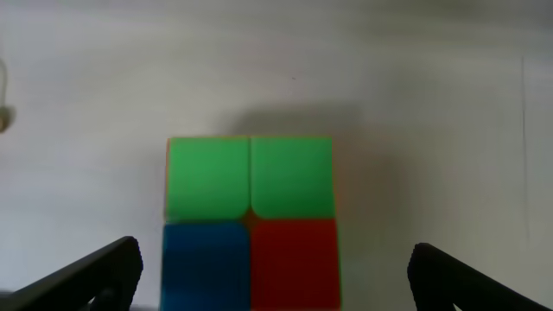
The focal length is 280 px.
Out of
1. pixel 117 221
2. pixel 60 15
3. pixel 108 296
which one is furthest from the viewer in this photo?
pixel 60 15

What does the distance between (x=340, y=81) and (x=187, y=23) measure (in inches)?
3.96

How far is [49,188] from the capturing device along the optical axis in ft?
0.50

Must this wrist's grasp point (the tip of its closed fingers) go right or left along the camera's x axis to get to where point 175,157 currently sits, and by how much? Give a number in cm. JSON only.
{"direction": "left", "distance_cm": 3.6}

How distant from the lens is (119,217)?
151mm

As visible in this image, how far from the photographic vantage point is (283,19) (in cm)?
17.7

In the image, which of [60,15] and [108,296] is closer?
[108,296]

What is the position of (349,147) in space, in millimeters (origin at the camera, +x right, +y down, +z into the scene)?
(44, -6, 168)

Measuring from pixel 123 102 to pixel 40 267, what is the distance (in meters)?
0.10

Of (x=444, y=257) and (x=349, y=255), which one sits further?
(x=349, y=255)

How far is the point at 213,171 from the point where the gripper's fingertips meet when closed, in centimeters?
3.4

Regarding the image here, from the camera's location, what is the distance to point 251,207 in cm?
9.9

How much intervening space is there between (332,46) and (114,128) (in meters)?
0.14

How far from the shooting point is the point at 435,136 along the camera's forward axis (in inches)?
6.74

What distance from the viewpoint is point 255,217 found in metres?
0.10

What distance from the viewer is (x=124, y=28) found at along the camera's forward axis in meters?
0.17

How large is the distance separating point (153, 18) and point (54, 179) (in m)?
0.11

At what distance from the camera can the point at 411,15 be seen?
18.2 cm

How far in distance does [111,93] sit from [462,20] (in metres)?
0.23

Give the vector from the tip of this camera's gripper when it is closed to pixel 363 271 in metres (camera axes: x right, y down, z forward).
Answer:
(0.049, 0.032, 0.057)

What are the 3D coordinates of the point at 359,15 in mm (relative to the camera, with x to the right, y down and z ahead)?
(54, -92, 180)

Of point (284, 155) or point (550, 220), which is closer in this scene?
point (284, 155)

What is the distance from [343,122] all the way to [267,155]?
8.3 centimetres

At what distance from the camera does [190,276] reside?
0.09 m

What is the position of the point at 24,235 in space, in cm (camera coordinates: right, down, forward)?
(-13.1, 4.0, 14.7)

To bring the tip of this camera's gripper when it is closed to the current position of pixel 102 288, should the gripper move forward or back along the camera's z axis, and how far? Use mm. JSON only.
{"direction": "back", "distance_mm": 22}

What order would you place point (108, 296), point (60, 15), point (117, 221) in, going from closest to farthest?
1. point (108, 296)
2. point (117, 221)
3. point (60, 15)
